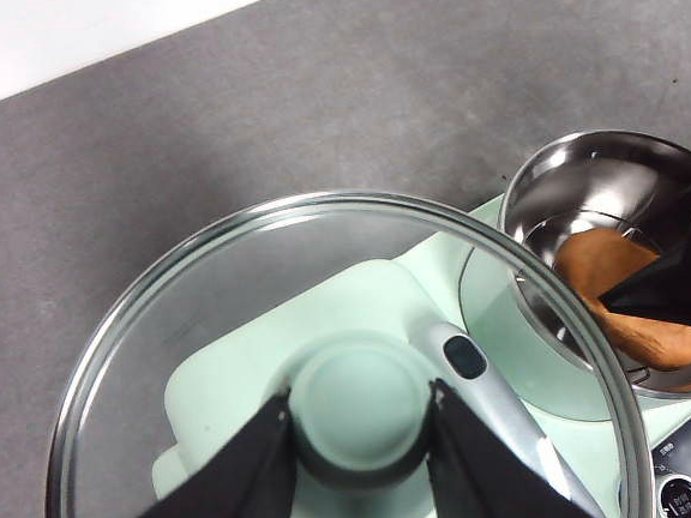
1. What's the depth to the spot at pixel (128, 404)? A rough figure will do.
approx. 38 cm
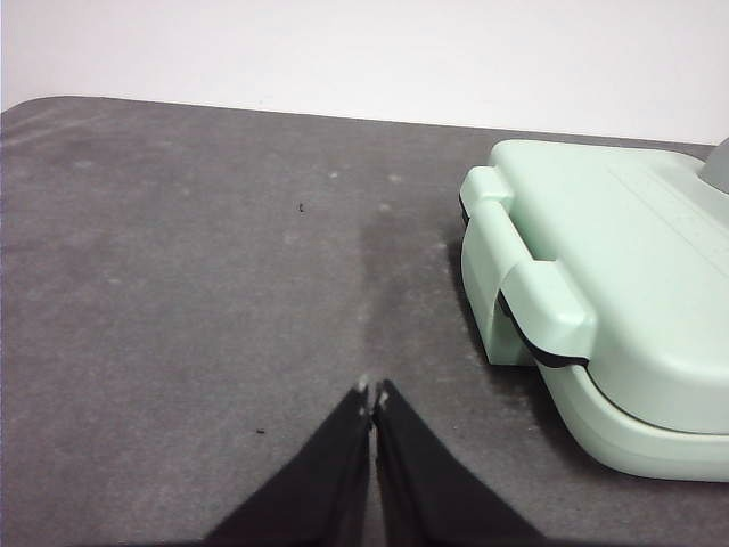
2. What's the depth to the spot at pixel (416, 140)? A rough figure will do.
approx. 64 cm
